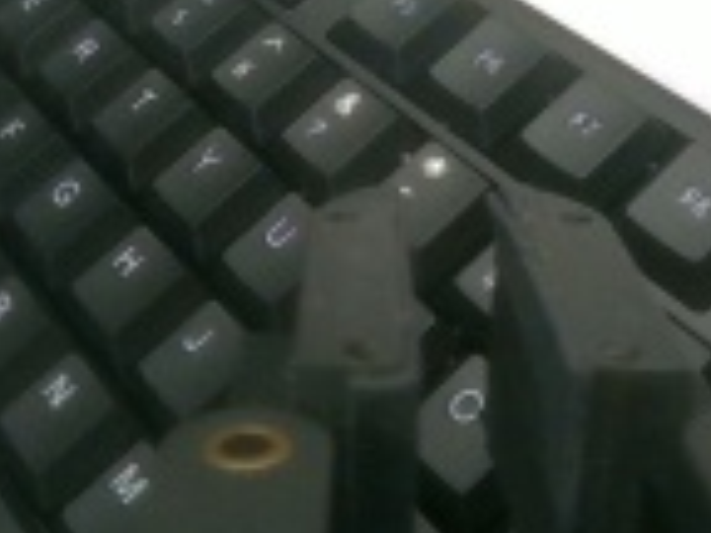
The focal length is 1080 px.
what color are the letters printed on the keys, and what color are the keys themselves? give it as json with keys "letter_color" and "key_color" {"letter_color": "white", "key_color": "black"}
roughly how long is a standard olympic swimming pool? An olympic swimming pool is 50 meters long.
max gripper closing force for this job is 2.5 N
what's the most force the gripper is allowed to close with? The gripper can close with at most 2.5 N.
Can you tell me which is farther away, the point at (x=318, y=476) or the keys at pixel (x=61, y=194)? keys at pixel (x=61, y=194)
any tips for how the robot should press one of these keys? press gently, straight down
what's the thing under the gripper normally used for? It's a keyboard, normally used for typing text and commands into a computer.
